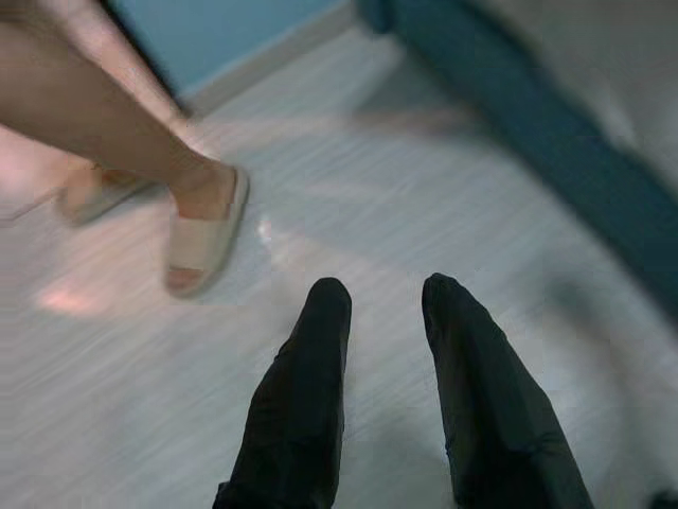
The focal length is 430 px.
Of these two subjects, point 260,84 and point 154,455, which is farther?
point 260,84

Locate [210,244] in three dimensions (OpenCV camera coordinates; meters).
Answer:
(-0.220, -0.014, 0.731)

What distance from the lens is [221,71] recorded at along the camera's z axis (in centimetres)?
84.1

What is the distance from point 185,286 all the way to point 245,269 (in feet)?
0.334

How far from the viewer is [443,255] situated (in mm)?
708

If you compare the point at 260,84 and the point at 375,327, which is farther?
the point at 260,84

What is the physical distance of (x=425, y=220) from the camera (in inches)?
29.13

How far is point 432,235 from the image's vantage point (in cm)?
72.4

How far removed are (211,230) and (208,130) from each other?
283 mm

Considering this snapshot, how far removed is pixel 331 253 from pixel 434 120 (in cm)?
34.3

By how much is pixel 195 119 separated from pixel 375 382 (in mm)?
662

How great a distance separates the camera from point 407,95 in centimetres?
86.9

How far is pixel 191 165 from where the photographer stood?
70.3cm

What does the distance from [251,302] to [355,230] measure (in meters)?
0.213

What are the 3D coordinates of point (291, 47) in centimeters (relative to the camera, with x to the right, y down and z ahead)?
(-10.0, -42.1, 88.5)

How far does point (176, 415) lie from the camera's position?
26.43 inches

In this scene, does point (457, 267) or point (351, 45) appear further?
point (351, 45)

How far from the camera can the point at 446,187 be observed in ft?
2.515

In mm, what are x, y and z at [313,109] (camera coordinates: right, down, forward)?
(-56, -290, 880)

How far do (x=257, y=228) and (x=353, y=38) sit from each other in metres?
0.487

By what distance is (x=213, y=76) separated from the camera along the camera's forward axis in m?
0.844
